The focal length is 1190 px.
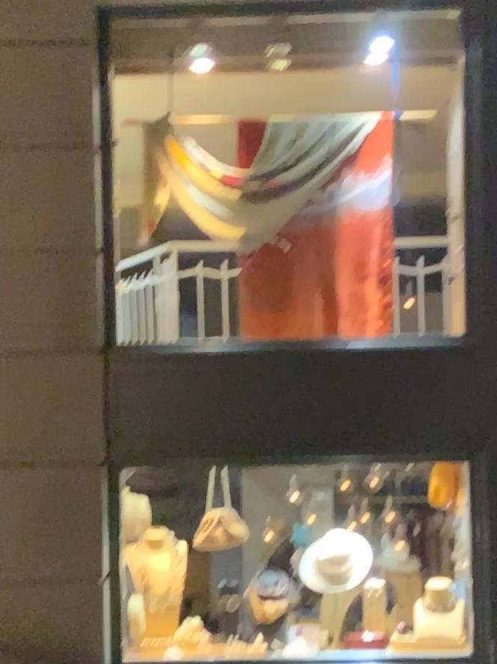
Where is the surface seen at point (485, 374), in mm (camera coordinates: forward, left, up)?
(4937, -977, -179)

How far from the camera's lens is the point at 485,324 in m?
4.97

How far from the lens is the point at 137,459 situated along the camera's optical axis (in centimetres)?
494

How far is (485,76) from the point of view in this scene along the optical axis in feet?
16.3

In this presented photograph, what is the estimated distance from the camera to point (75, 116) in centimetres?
486

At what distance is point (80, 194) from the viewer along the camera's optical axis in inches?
191

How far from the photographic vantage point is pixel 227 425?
194 inches

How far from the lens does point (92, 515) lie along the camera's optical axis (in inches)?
189

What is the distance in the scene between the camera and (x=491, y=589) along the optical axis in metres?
4.87

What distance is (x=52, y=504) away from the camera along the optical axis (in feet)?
15.7
